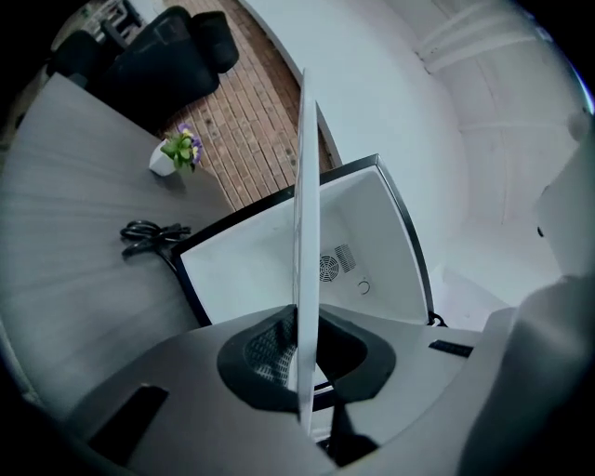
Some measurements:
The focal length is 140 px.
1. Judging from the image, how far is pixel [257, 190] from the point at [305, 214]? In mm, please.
Around 763 mm.
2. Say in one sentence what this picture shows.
A wide-angle view looks down past a gripper at an open white bin-like container with a black rim, beside a grey table holding a small potted plant and a bundled black cable.
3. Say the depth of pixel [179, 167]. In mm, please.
Around 261 mm.
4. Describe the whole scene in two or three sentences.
A fisheye camera looks down over a gripper toward an open container with a white interior and a black rim, with a thin pale panel standing upright in front of it. To the left is a grey tabletop with a coiled black cable and a small flowering plant in a white pot. Behind it are a black chair, a brick-patterned floor and pale walls.
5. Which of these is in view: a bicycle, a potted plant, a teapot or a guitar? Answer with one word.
Plant
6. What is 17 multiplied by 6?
It is 102.
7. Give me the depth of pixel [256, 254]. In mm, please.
Around 424 mm.
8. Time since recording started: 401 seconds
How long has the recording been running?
401 seconds
